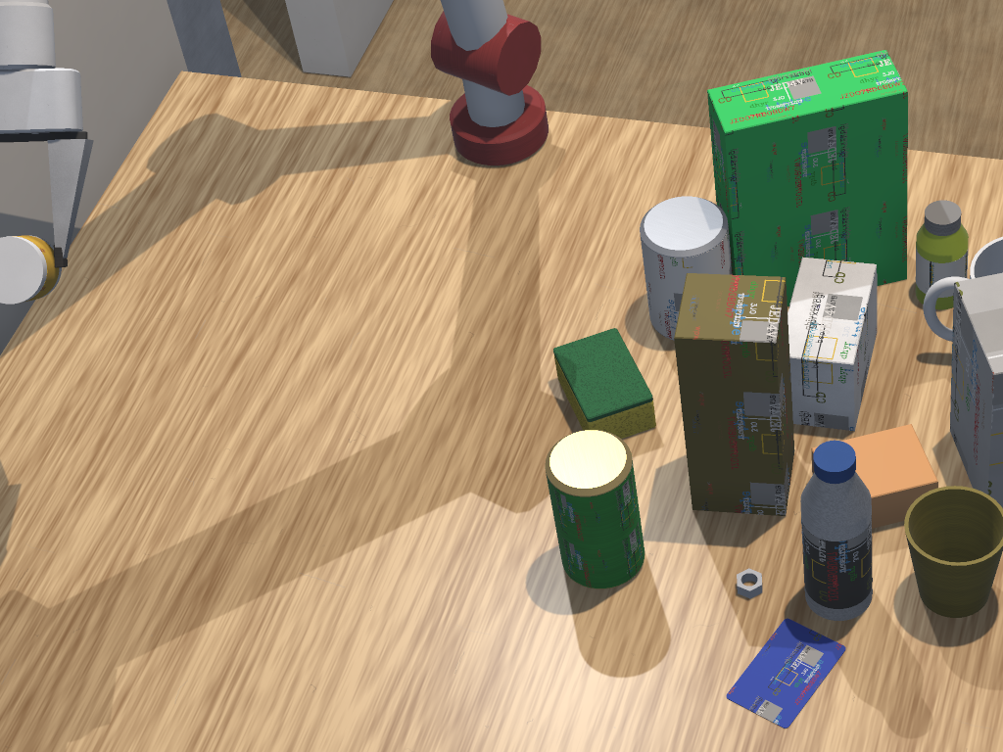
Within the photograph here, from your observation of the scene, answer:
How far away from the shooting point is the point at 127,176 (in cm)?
210.2

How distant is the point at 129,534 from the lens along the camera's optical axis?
1.78 metres

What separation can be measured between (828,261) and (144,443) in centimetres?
60.4

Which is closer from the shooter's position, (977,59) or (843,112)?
(843,112)

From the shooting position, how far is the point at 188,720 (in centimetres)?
164.5

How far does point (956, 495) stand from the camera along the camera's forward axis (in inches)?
63.13

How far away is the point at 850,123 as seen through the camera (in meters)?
1.73

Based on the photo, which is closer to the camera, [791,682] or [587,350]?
[791,682]

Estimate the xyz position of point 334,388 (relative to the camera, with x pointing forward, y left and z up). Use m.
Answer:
(1.867, 0.146, -0.011)

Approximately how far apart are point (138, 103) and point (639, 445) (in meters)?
0.68

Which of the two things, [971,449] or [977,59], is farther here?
[977,59]

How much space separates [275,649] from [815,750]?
42.8 cm

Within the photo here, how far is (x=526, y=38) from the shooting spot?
77.52 inches

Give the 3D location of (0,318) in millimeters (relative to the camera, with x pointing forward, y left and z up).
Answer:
(1943, 455, 52)

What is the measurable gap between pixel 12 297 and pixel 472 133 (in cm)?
61.1

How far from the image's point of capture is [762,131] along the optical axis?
1.71m

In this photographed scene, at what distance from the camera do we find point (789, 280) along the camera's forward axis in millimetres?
1838

